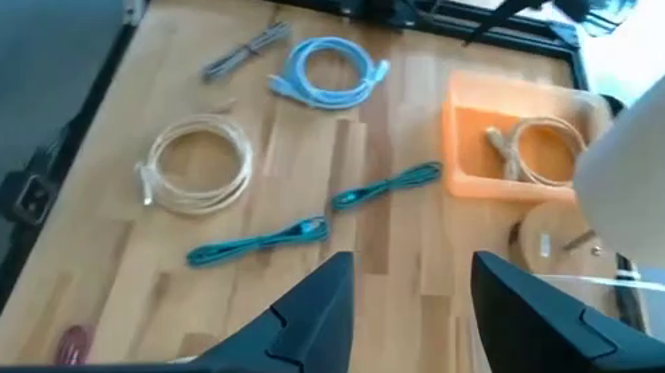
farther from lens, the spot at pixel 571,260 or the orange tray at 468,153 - The orange tray at 468,153
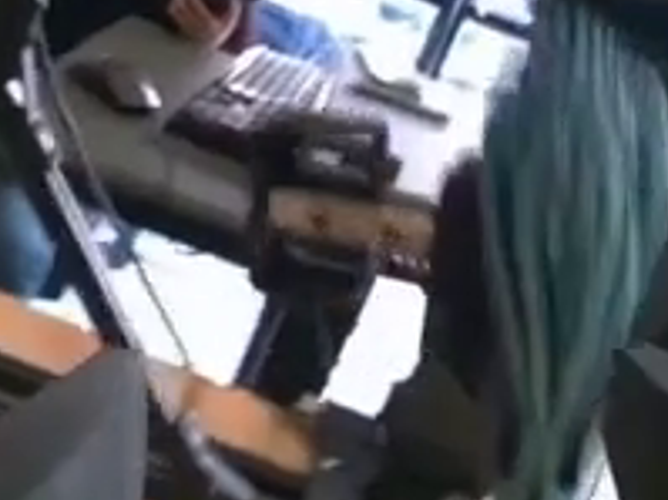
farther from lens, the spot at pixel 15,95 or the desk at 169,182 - The desk at 169,182
